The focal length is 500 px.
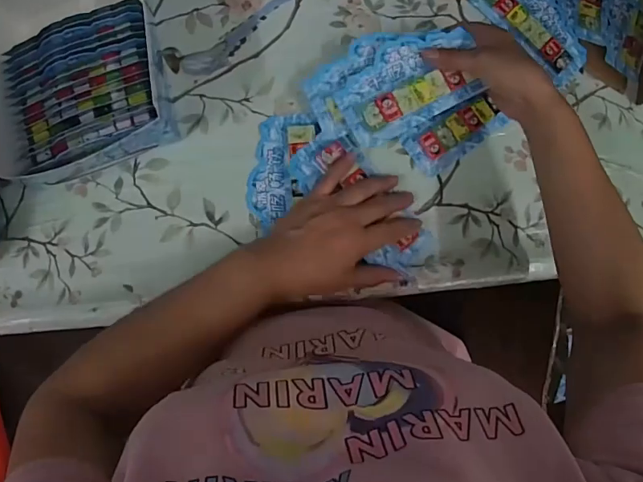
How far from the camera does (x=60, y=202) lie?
44.5cm

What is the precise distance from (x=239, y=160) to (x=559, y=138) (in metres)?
0.285

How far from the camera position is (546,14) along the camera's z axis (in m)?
0.473

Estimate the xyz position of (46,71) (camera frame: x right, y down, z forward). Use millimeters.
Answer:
(-243, -158, 376)

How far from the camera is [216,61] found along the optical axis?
1.511 feet

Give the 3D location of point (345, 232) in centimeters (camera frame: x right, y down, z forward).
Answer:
(2.0, -0.8, 41.6)

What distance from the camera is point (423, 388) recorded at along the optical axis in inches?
10.16

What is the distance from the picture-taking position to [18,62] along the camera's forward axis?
386 mm

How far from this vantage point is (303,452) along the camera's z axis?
0.226 metres

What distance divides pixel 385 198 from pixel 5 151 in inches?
14.31

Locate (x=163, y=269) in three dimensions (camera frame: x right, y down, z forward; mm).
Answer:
(-149, 25, 449)

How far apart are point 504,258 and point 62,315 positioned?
0.437 metres

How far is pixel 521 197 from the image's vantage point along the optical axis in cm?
48.1

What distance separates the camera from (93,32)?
39.1 cm

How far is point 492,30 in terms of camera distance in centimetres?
42.4
